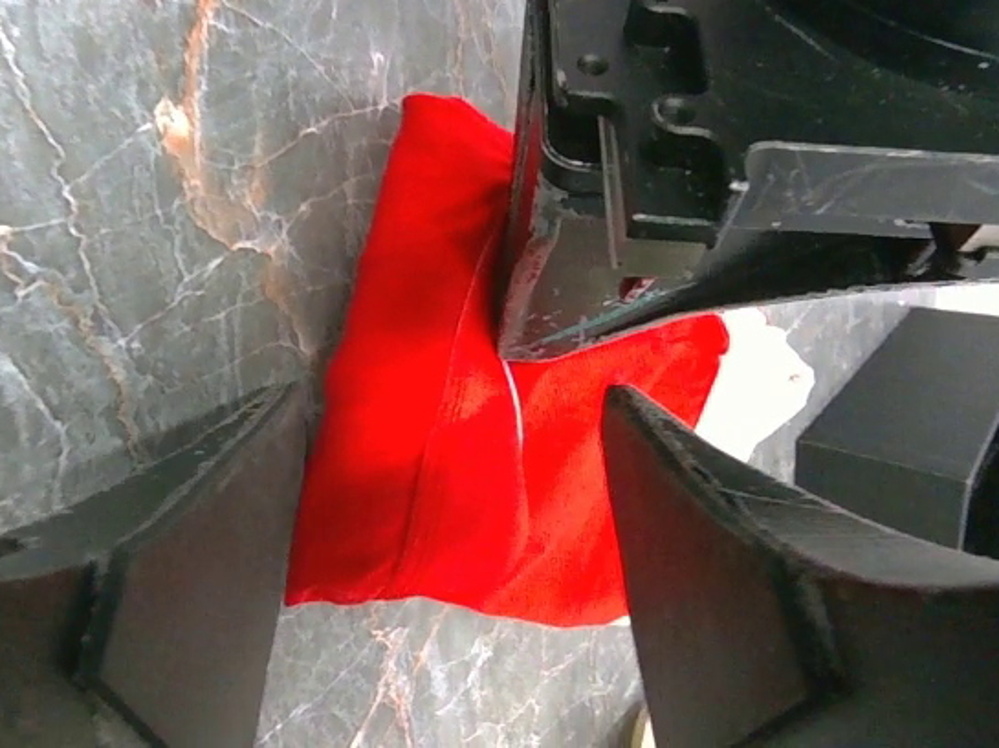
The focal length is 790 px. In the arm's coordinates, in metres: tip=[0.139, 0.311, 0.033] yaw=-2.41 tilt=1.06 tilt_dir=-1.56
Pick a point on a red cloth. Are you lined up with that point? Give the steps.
Red cloth: at (453, 499)
Where the gripper would land, going straight down: (431, 395)
Gap right in the image ≈ 0.005 m
Gap up in the image ≈ -0.023 m
Image right, in the arm's axes = (cos(yaw), sin(yaw)) = (cos(-2.41), sin(-2.41)) = (-0.744, -0.668)
Image up, in the arm's axes = (-sin(yaw), cos(yaw)) = (0.668, -0.744)
Move = gap right × image right + gap up × image up = 0.005 × (-0.744, -0.668) + (-0.023) × (0.668, -0.744) = (-0.019, 0.014) m
New position = tip + move = (0.139, 0.311) + (-0.019, 0.014) = (0.120, 0.325) m
Length of the move = √((-0.019)² + 0.014²) = 0.024 m
Lined up (within 0.02 m)? 0.024 ≥ 0.02, so no
